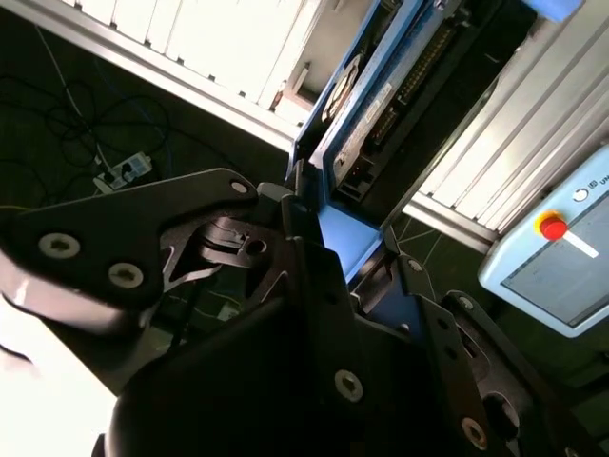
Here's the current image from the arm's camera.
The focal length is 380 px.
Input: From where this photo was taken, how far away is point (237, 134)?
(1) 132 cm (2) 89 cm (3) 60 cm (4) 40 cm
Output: 1
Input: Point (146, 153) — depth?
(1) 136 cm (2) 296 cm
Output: 1
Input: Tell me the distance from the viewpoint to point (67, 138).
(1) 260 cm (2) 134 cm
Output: 2
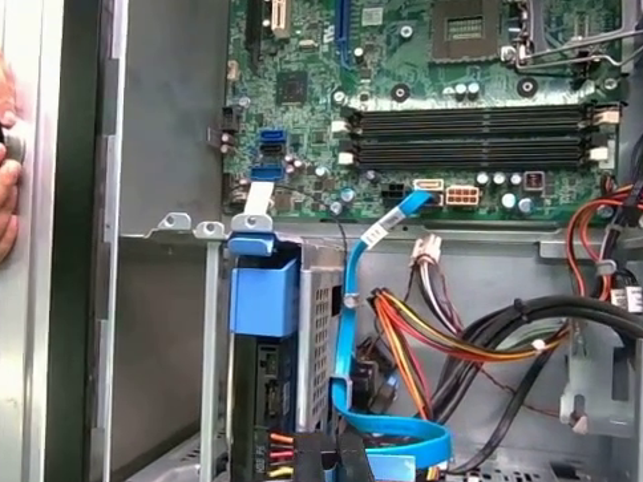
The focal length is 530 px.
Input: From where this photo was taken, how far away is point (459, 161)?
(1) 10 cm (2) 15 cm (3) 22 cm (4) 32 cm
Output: 4
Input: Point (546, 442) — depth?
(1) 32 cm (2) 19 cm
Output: 1
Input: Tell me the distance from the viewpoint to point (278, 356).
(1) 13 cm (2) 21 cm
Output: 2
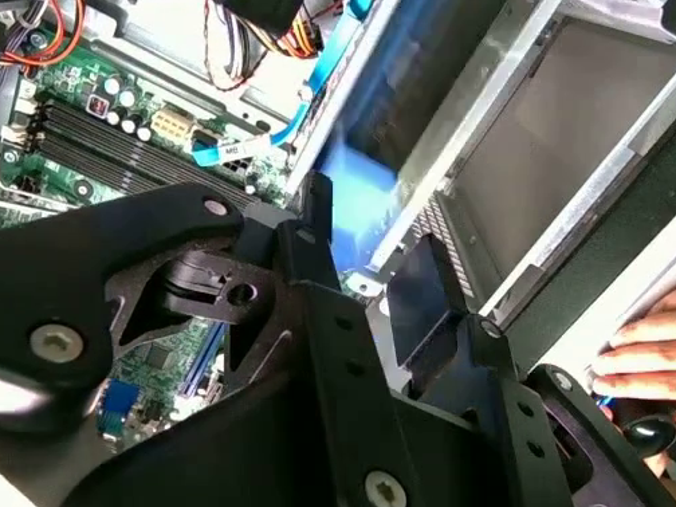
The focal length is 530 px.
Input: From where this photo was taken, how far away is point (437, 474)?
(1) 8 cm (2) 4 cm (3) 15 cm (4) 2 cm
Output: 1
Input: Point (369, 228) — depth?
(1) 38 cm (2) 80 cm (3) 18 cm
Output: 3
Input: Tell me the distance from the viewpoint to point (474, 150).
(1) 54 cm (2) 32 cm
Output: 2
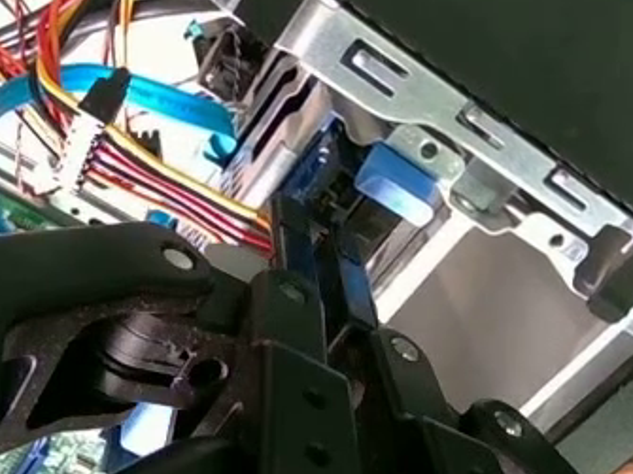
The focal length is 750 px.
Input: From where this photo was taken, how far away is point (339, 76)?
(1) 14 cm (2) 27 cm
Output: 1
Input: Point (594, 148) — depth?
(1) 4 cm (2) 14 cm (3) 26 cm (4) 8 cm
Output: 2
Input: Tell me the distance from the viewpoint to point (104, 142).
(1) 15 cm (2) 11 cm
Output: 1
